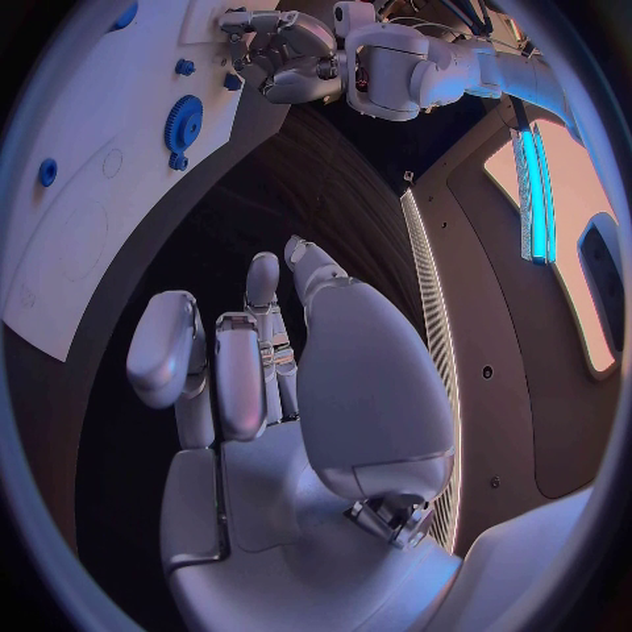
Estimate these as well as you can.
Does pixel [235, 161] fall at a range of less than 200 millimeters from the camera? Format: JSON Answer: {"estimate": false}
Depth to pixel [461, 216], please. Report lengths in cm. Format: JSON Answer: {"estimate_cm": 142.9}
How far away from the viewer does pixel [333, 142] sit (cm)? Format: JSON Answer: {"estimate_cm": 166.4}
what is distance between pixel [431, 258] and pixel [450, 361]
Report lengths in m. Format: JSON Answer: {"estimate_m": 0.978}
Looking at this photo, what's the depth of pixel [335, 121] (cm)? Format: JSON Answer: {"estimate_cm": 203.7}
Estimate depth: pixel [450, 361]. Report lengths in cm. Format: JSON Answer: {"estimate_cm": 112.3}
